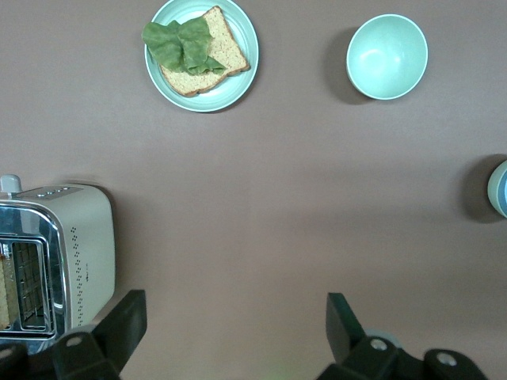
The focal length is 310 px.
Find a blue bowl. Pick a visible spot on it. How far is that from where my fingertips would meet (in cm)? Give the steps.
Where the fingertips would meet: at (236, 309), depth ≈ 16.4 cm
Blue bowl: at (388, 49), depth ≈ 54.7 cm
Ahead = object depth − fingertip depth = 54.7 − 16.4 = 38.3 cm
Right of the fingertips ≈ 24.8 cm
Down from the fingertips ≈ -32.1 cm
Total distance = √(ahead² + right² + down²) = √(38.3² + 24.8² + (-32.1)²) = 55.8 cm
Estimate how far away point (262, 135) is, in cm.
58.5
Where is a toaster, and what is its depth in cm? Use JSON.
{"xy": [57, 233], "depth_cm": 43.6}
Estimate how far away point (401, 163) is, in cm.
59.4
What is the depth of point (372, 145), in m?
0.588
